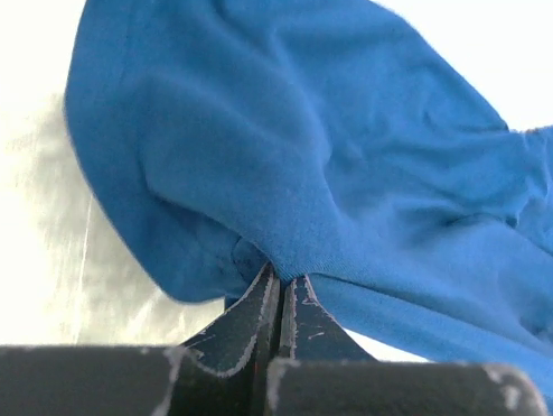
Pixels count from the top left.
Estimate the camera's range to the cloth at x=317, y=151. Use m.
The camera's distance to the cloth at x=317, y=151 comes out to 0.290 meters.

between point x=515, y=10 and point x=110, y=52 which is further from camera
Checking point x=515, y=10 against point x=110, y=52, the farther from the camera turns out to be point x=515, y=10.

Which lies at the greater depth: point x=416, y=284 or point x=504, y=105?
Of point x=416, y=284 and point x=504, y=105, the one sitting further away is point x=504, y=105.

